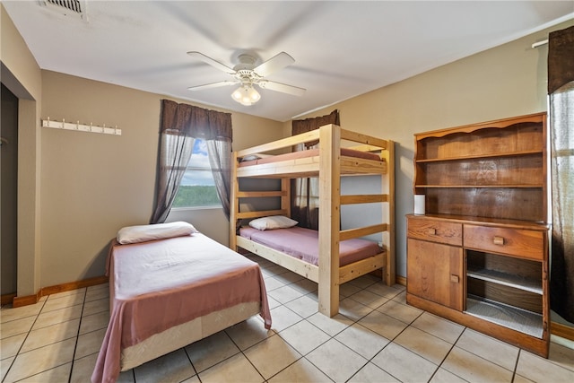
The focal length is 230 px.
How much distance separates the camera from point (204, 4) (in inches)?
65.6

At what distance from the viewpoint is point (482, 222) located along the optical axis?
1.87 meters

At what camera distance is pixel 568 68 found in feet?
5.72

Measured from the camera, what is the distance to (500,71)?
2152 mm

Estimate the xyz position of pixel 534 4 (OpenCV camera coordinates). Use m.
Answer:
(1.83, -1.38, 1.69)

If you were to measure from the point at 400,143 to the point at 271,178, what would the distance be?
2.34m

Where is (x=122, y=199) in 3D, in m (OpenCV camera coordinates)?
(-2.18, 0.11, 3.03)

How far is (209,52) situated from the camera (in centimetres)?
224

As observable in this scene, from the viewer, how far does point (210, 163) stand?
3.71 meters

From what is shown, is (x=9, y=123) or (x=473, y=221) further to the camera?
(x=9, y=123)

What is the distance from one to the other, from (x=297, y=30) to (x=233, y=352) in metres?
2.61

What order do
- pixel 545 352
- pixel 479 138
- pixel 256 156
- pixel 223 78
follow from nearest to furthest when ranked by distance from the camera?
1. pixel 545 352
2. pixel 479 138
3. pixel 223 78
4. pixel 256 156

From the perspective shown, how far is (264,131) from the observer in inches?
174

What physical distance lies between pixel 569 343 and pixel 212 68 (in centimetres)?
402

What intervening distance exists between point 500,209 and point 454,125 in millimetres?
951

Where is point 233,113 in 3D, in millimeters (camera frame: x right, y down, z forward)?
(-935, -1368, 4012)

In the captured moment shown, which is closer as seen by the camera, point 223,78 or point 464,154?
point 464,154

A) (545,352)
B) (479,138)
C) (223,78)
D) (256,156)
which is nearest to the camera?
(545,352)

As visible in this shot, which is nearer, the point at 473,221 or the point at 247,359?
the point at 247,359

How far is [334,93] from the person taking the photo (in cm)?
329

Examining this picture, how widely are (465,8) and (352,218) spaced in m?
2.48

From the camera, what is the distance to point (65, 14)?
1.77m

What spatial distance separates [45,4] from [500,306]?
4.43 m
